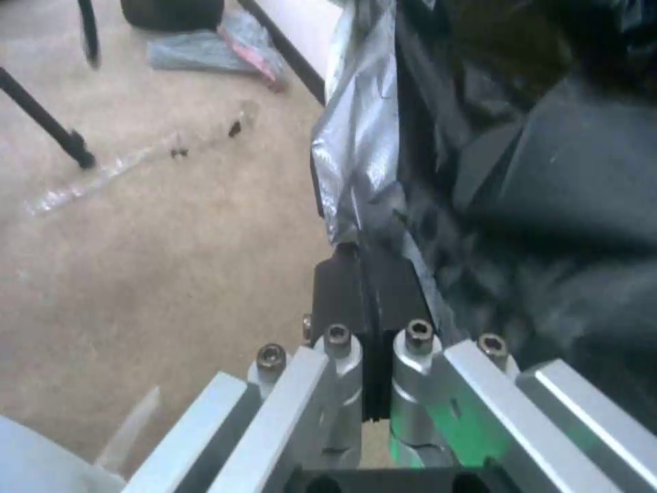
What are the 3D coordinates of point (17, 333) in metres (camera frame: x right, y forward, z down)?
(-0.489, 0.514, 0.101)

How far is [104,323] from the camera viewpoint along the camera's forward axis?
0.539 m

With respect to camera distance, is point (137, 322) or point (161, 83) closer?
point (137, 322)

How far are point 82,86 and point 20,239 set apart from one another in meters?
0.412

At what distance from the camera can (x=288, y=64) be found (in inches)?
41.38

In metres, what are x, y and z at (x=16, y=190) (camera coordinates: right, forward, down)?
(-0.634, 0.663, -0.086)

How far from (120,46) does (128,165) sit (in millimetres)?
442

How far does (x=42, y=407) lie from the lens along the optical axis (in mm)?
464

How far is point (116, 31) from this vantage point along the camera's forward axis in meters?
1.030

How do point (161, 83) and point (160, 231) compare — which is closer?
point (160, 231)

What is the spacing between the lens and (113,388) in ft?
1.601

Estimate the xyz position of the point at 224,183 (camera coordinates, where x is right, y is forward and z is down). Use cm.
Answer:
(-23.8, 74.2, -10.5)

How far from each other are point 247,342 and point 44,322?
32.2cm

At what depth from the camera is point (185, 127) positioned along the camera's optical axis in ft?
2.723

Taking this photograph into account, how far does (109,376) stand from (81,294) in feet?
0.467

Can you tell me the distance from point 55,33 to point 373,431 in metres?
1.221

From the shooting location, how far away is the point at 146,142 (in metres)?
0.782

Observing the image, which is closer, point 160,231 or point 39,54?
point 160,231

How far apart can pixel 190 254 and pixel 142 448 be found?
26.6 centimetres

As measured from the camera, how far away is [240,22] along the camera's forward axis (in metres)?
0.998

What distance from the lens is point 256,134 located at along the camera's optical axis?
848 mm
